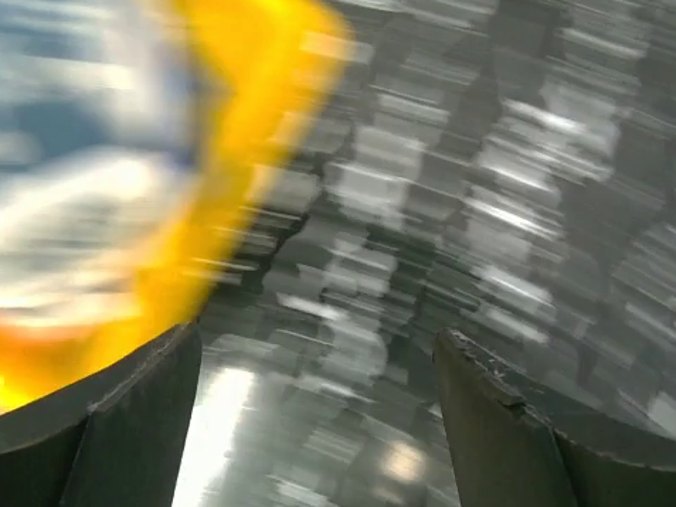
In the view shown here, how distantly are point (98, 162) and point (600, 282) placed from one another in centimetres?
35.4

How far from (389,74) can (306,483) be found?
0.885 feet

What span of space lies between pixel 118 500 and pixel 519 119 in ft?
1.243

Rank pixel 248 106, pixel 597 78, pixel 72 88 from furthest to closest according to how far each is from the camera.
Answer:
pixel 597 78
pixel 248 106
pixel 72 88

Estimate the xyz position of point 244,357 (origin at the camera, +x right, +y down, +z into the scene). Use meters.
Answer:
(-0.057, 0.063, 0.330)

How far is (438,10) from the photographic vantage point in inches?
15.28

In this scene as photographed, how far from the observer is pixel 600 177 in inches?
16.59

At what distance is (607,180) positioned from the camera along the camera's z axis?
423 mm

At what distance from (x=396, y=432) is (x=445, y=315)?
84 mm

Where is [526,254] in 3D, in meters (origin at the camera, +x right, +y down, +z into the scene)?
(0.134, 0.001, 0.396)

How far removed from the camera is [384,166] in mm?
367

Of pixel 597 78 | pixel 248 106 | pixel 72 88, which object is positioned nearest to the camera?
pixel 72 88

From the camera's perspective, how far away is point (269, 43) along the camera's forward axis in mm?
309

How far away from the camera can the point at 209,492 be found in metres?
0.318

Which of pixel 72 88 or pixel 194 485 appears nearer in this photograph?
pixel 72 88

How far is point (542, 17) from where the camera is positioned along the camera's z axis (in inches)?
16.32

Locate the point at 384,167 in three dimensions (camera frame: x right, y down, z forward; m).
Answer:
(0.030, -0.056, 0.367)

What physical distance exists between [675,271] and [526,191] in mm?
148

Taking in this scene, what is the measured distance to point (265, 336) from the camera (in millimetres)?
335

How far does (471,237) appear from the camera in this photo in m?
0.383

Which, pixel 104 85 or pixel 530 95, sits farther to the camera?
pixel 530 95

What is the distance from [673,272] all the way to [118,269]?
0.409 m

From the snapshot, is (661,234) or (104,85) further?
(661,234)
